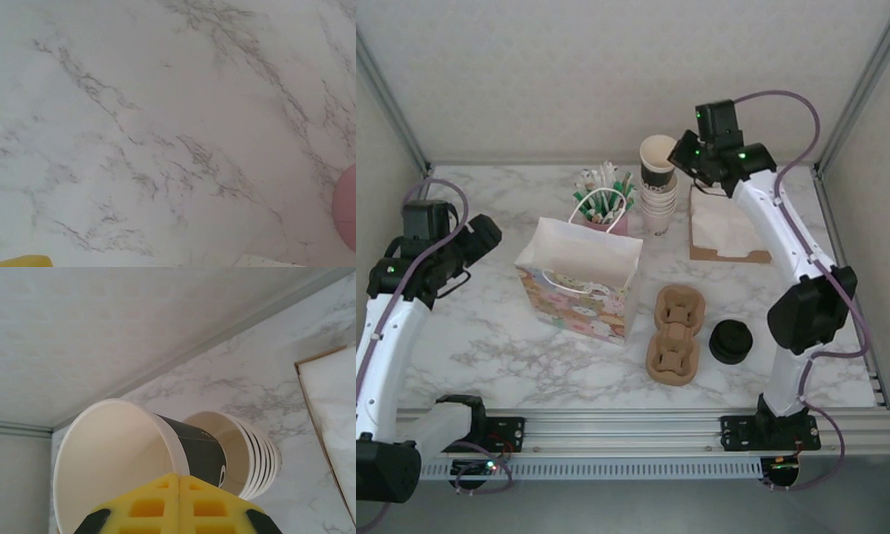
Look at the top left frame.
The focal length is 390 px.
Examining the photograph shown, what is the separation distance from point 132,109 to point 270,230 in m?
0.173

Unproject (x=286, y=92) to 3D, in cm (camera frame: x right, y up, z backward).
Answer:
(11.5, 4.3, -40.0)

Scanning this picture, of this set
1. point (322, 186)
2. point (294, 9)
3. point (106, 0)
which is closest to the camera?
point (106, 0)

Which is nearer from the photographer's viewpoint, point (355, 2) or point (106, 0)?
point (106, 0)

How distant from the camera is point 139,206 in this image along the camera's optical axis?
328 mm

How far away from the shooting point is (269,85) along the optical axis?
1.296 feet

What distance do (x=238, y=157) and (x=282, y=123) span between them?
2.58 inches

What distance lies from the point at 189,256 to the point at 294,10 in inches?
11.40

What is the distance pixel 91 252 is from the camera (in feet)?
1.013

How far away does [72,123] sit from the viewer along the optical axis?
32.6 centimetres

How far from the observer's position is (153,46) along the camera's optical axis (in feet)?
1.189

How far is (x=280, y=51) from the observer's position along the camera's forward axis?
16.08 inches

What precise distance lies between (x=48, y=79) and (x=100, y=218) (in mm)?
120

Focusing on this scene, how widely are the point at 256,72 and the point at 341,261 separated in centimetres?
21.8

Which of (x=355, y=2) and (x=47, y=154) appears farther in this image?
(x=355, y=2)

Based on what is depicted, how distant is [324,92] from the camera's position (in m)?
0.417

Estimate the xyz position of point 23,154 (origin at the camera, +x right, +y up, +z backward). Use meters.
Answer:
(-0.118, -0.016, -0.309)

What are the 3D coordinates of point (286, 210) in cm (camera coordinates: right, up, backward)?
(10.8, -7.7, -37.2)

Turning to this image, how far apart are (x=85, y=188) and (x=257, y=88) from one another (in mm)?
194

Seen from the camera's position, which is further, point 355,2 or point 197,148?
point 355,2

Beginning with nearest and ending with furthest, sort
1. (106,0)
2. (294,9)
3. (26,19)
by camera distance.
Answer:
(26,19) → (106,0) → (294,9)

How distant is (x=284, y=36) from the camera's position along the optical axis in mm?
414

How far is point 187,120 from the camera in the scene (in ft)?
1.173
